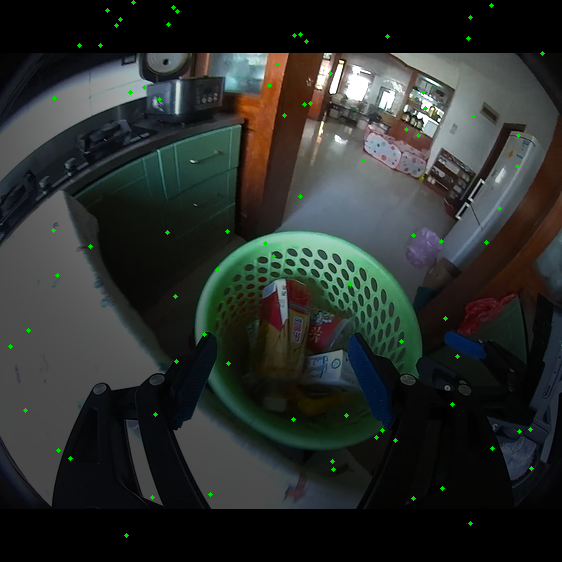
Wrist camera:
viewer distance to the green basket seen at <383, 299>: 29.8 centimetres.
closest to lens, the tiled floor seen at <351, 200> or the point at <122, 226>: The point at <122, 226>.
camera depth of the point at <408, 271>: 145.7 centimetres.
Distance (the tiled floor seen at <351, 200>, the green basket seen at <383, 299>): 182.4 centimetres.
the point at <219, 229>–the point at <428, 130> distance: 441.2 centimetres.
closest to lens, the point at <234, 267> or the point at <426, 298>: The point at <234, 267>.
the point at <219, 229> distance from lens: 108.5 centimetres.
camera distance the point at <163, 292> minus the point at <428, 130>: -174.1 centimetres.
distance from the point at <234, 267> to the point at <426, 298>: 144.1 centimetres.
